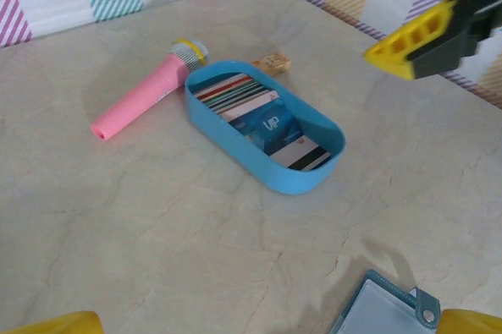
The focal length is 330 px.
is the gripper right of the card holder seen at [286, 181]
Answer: no
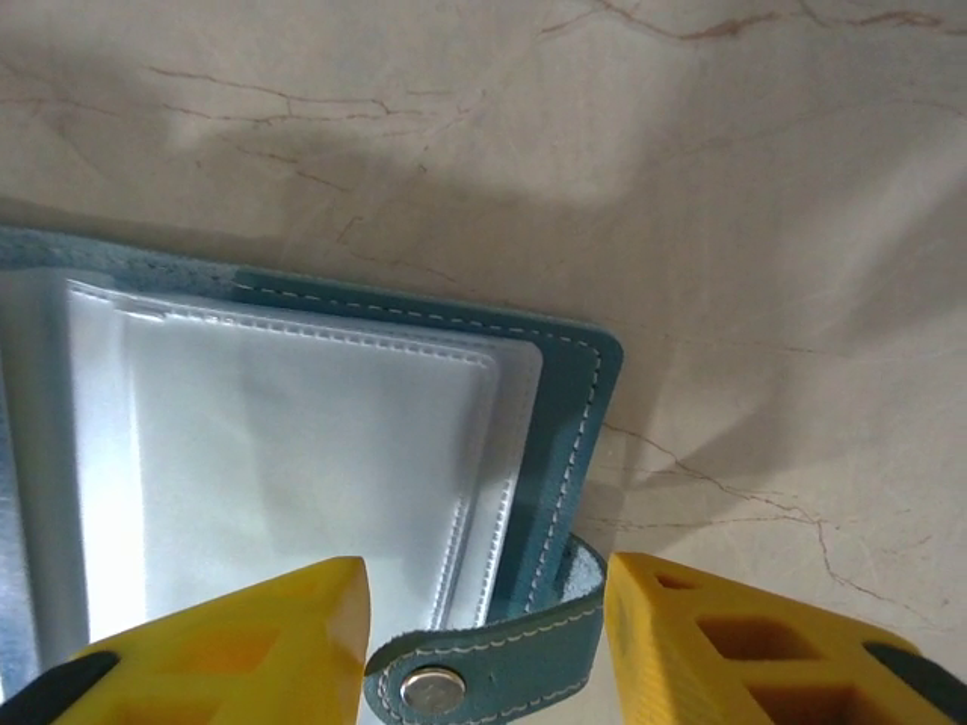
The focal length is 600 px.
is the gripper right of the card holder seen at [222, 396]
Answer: yes
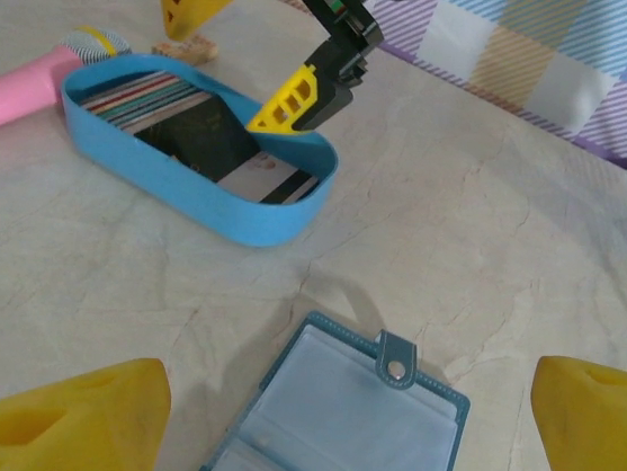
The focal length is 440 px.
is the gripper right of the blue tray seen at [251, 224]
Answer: yes
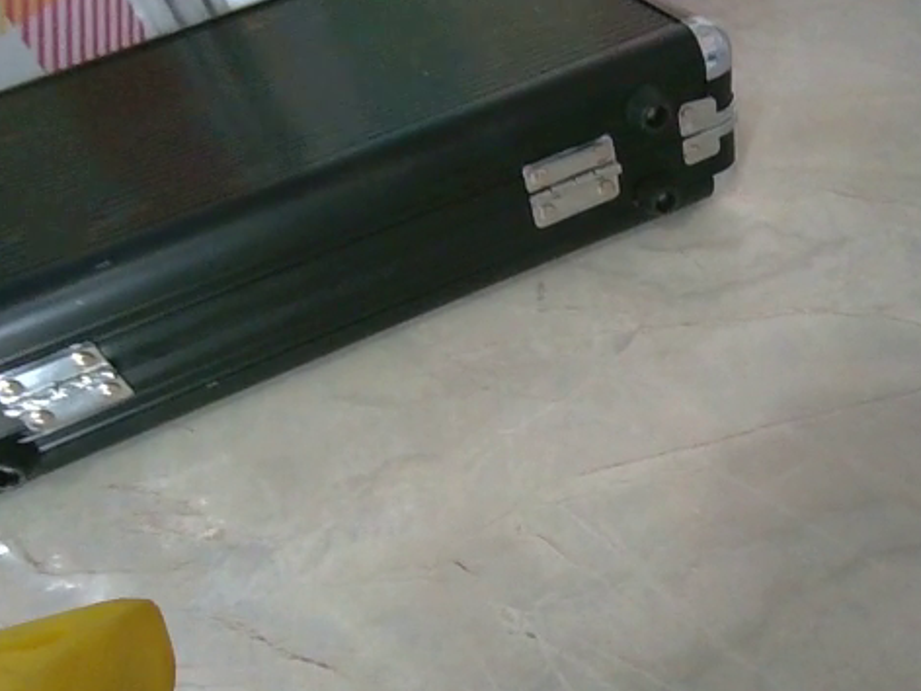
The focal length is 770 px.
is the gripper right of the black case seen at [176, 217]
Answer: yes
